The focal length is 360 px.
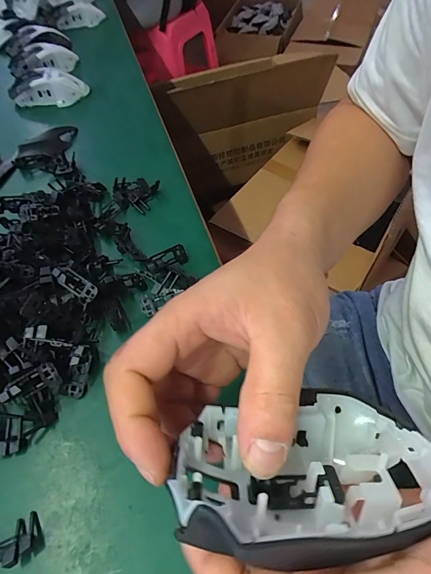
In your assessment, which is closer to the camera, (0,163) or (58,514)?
(58,514)

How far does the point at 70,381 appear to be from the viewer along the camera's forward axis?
0.29 metres

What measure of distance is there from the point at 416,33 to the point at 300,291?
21.7 centimetres

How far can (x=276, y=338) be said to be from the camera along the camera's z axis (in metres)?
0.17

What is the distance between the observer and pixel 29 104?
0.53 m

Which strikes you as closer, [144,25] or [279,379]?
[279,379]

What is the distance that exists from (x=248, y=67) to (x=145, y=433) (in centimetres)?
127.3

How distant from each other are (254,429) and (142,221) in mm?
299

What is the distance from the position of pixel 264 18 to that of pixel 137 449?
2.07 m

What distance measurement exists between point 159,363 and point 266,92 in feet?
2.82

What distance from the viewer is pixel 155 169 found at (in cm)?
45.2

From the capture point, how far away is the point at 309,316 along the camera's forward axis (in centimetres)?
17.4

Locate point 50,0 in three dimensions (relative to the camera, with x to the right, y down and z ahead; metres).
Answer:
(-0.301, -0.524, 0.655)

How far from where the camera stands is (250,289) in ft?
0.59

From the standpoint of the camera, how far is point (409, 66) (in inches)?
10.44

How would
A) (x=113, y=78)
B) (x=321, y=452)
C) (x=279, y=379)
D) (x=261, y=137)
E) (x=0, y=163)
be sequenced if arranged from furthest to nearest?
(x=261, y=137) > (x=113, y=78) > (x=0, y=163) > (x=321, y=452) > (x=279, y=379)

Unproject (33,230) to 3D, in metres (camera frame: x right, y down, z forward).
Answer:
(-0.172, -0.054, 0.339)

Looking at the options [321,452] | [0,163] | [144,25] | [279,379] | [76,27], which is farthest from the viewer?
[144,25]

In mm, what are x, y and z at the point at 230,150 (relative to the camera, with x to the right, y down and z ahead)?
(45, -397, 1042)

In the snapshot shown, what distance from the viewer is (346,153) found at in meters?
0.30

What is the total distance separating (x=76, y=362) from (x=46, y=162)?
0.965ft

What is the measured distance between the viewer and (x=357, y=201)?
301mm

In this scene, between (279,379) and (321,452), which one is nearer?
(279,379)
